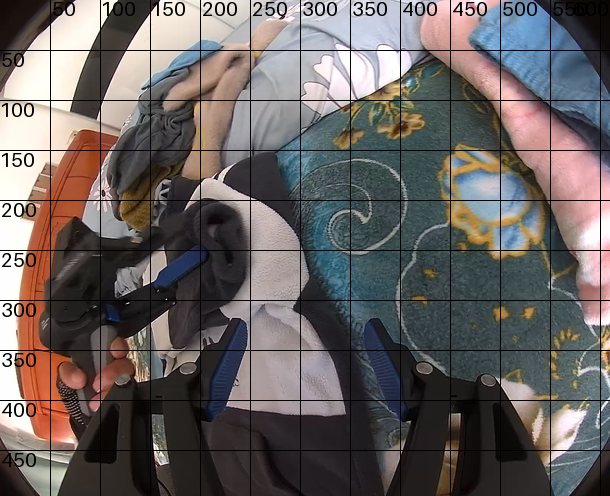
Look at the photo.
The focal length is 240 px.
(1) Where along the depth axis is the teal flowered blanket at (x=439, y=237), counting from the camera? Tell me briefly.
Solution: About 0.132 m from the camera.
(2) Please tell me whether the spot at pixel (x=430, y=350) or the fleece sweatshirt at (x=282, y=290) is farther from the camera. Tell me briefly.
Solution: Probably the fleece sweatshirt at (x=282, y=290).
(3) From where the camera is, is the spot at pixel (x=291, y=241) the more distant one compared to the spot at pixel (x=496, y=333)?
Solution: yes
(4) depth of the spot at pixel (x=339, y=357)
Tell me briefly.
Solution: 0.152 m from the camera.
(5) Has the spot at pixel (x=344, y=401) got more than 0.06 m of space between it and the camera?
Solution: yes
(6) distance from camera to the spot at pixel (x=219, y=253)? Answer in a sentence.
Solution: The depth is 0.174 m.
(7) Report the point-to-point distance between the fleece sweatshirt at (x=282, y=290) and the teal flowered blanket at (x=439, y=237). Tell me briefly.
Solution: Approximately 0.114 m.
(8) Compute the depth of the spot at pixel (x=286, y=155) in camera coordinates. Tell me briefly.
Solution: 0.241 m or so.
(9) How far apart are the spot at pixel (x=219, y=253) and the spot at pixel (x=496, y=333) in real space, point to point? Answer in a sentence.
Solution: I'd say 0.199 m.
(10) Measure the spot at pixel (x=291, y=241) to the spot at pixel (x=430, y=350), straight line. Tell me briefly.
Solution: Around 0.125 m, point to point.
